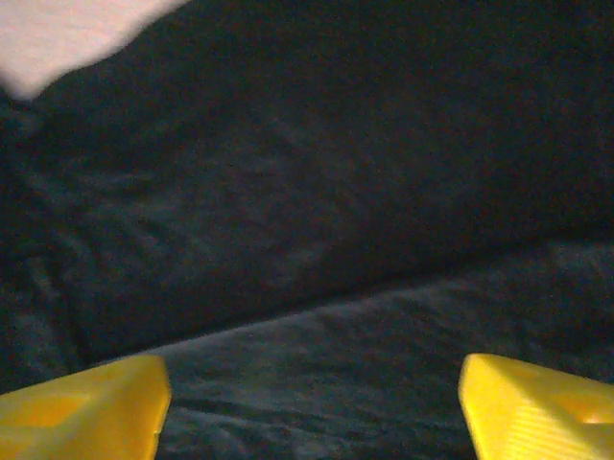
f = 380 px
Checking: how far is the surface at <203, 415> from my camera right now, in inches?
11.4 inches
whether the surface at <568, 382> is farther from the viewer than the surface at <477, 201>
nope
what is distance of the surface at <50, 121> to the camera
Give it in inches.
12.5 inches
